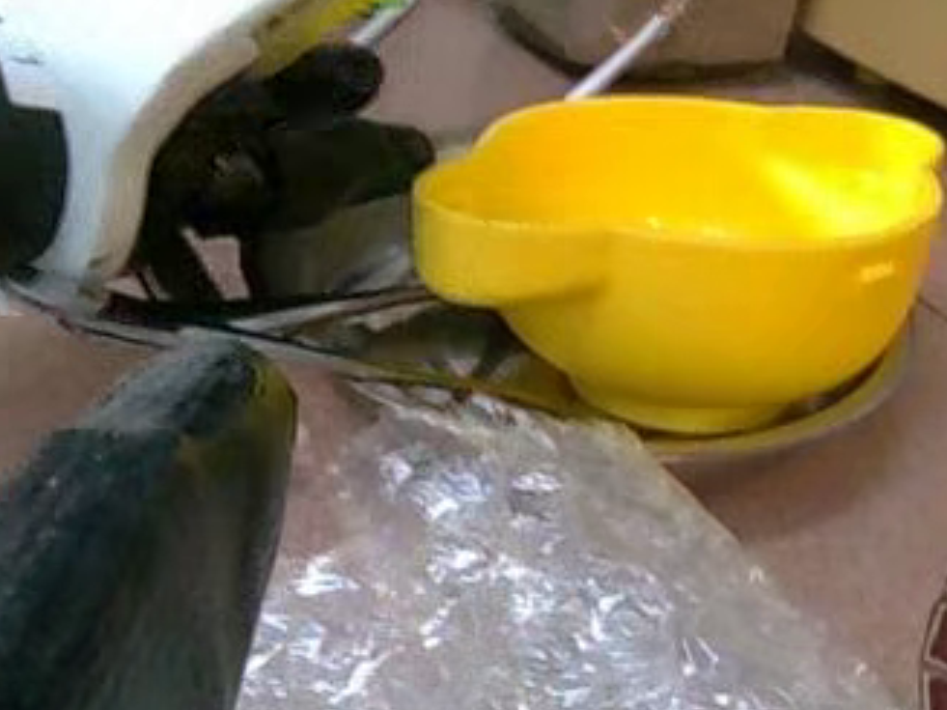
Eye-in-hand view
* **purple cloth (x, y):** Not in this picture.
* **pixel of the yellow bowl:** x=684, y=259
